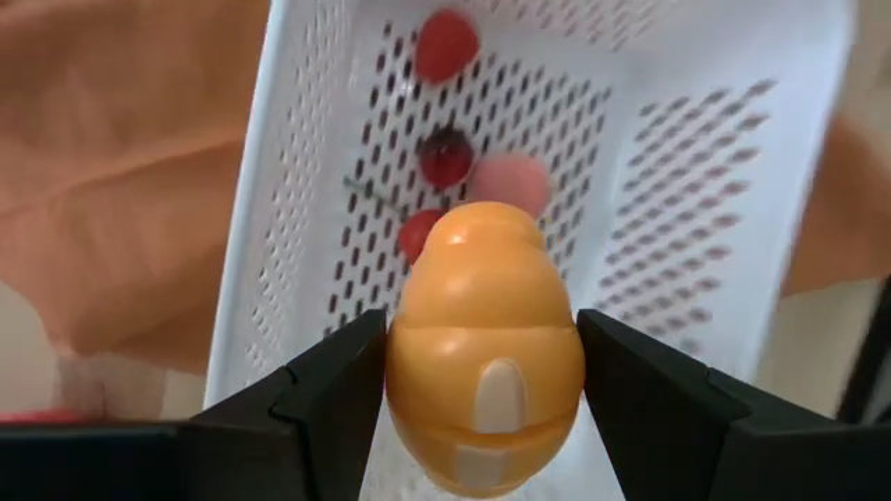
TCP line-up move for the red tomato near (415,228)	Left: 0.024 m, up: 0.002 m
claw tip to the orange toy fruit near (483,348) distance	0.025 m
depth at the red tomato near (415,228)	0.184 m
